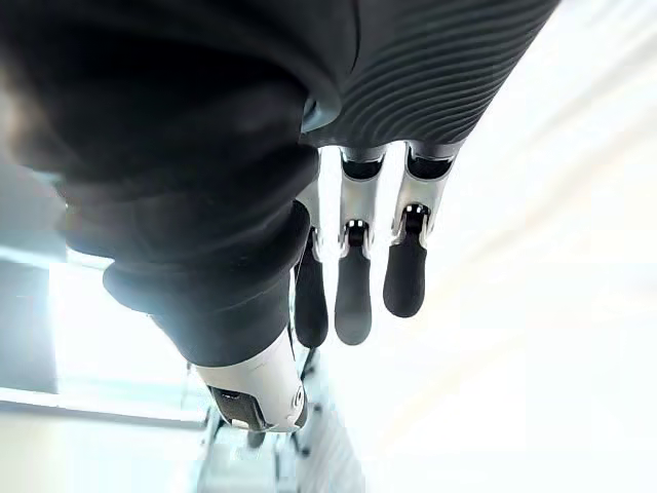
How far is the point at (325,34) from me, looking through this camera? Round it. 5 centimeters
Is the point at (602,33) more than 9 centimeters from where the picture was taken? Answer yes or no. yes
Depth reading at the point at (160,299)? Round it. 6 centimeters
